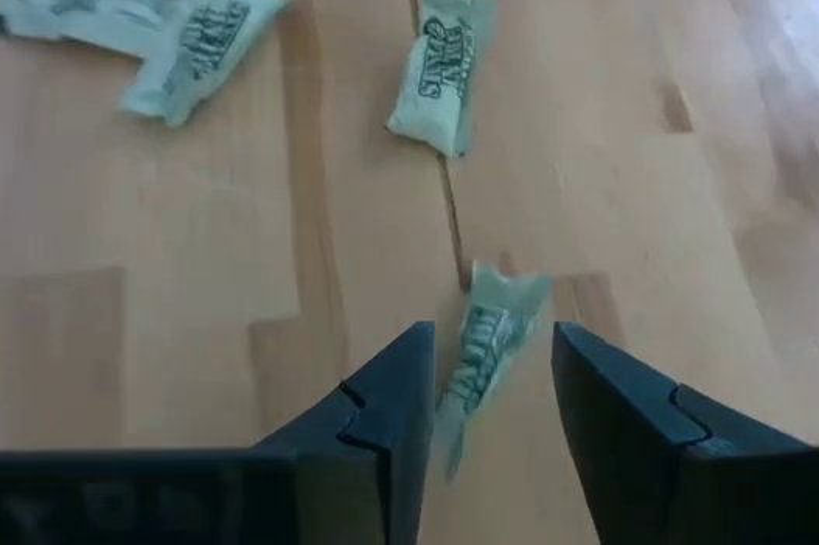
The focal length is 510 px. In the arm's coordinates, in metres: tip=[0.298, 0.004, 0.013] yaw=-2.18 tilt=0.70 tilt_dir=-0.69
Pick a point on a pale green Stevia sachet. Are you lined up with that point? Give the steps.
Pale green Stevia sachet: at (507, 297)
Spot straight below the gripper: (494, 363)
Offset right in the image ~ 0.003 m
Offset up in the image ~ 0.018 m
Image right, in the arm's axes = (cos(yaw), sin(yaw)) = (cos(-2.18), sin(-2.18)) = (-0.572, -0.820)
Image up, in the arm's axes = (-sin(yaw), cos(yaw)) = (0.820, -0.572)
Move = offset right * image right + offset up * image up = 0.003 * (-0.572, -0.820) + 0.018 * (0.820, -0.572) = (0.013, -0.013) m
New position = tip + move = (0.298, 0.004) + (0.013, -0.013) = (0.311, -0.009) m
Length of the move = sqrt(0.013**2 + (-0.013)**2) = 0.018 m
Lined up (within 0.02 m)? 0.018 < 0.02, so yes
